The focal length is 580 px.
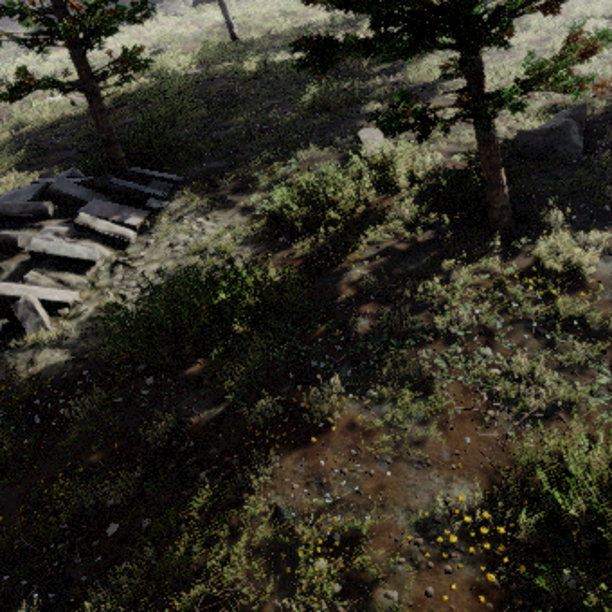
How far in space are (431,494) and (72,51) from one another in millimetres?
11921

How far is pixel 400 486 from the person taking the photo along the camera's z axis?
5.23 m

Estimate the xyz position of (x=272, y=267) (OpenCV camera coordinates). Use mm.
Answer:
(-490, -640, 9113)

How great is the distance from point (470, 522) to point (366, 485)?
3.19 ft

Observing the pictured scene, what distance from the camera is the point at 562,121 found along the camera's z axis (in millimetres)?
10485

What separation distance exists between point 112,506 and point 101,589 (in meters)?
1.00

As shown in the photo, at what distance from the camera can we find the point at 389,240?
8.80m

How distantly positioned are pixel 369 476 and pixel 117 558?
2422 millimetres

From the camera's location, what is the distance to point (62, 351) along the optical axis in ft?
28.6

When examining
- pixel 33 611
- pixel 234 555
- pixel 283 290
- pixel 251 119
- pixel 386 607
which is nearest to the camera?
pixel 386 607

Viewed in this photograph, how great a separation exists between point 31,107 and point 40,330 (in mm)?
14167

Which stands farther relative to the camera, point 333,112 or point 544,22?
point 544,22

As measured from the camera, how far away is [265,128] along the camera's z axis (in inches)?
594

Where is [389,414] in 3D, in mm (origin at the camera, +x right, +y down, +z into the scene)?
(855, 1061, 5818)

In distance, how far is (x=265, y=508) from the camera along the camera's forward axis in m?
5.50

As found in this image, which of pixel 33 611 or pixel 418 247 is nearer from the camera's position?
pixel 33 611

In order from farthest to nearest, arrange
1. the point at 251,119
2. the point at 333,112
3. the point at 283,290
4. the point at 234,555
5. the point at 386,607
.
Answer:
the point at 251,119 → the point at 333,112 → the point at 283,290 → the point at 234,555 → the point at 386,607

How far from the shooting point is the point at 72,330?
29.7 ft

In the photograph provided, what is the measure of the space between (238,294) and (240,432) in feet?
6.66

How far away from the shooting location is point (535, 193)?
8.94 meters

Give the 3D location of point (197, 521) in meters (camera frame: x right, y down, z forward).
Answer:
(-0.97, 1.96, 5.71)

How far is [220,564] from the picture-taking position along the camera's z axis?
5213 millimetres

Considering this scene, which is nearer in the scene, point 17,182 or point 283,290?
point 283,290
